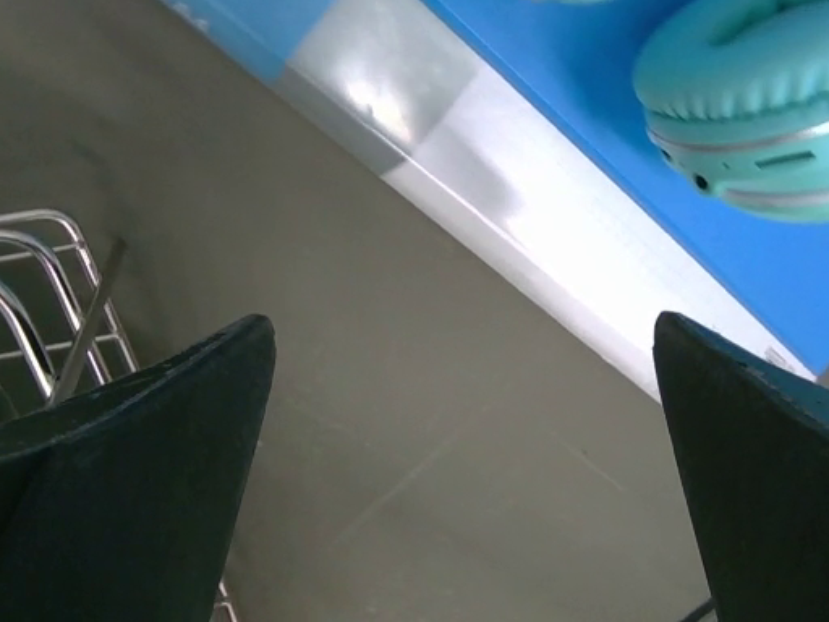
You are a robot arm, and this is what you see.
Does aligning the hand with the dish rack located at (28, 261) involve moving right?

no

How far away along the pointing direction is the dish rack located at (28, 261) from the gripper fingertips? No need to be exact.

approximately 39 mm

